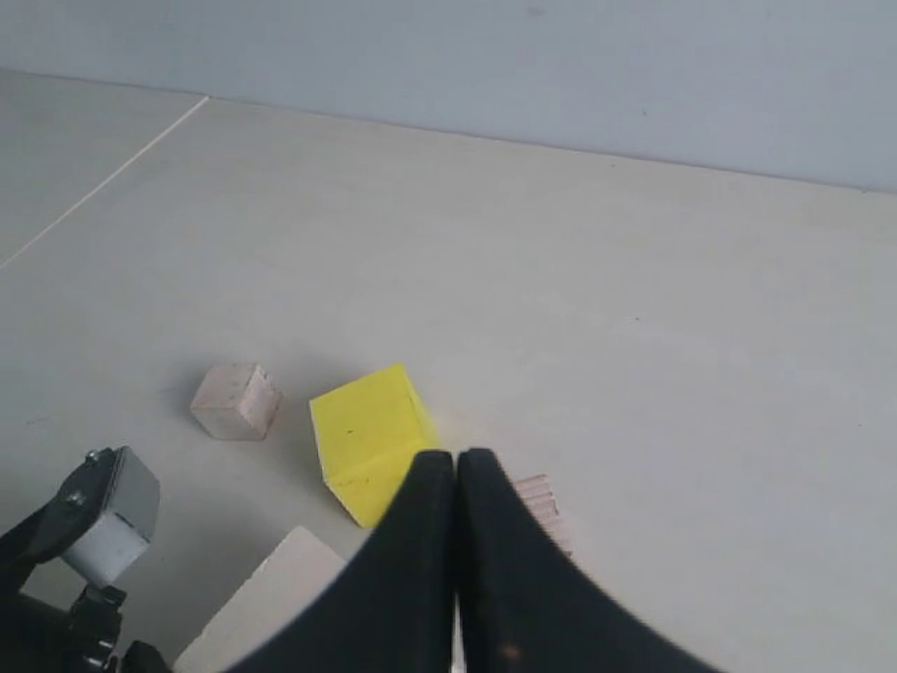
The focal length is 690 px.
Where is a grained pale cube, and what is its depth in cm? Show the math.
Pixel: (238, 398)
Edges: (219, 438), (256, 364)
Size in the image = sqrt((256 - 219)^2 + (438 - 364)^2) = 83 px
Physical size: about 6.2 cm
Distance = focal length * physical size / size in the image = 690 * 6.2 / 83 = 51.5 cm
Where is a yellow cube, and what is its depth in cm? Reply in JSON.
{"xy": [372, 421], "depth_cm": 39.4}
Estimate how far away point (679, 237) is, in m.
0.516
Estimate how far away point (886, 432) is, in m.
0.373
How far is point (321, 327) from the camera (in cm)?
55.9
